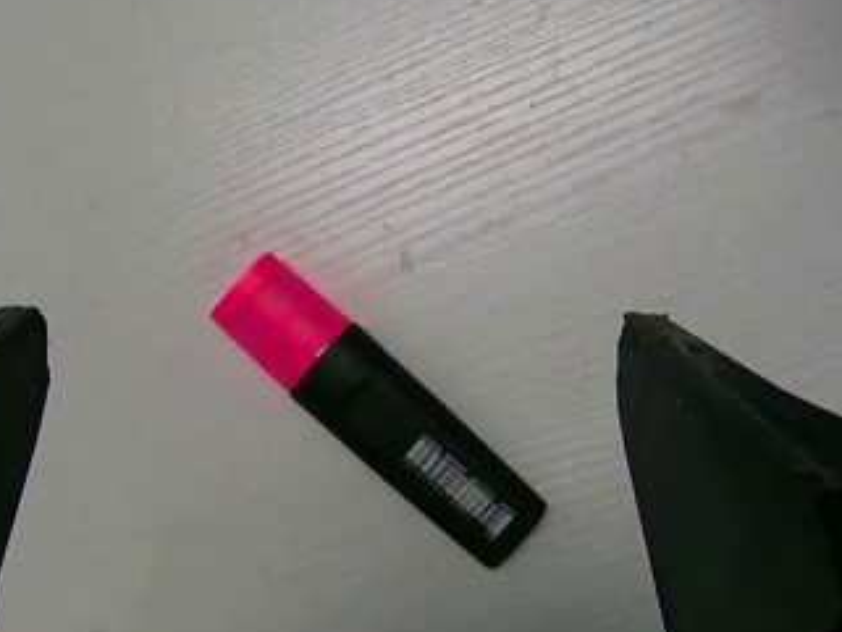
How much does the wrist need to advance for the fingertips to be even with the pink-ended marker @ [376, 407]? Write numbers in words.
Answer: Six centimetres
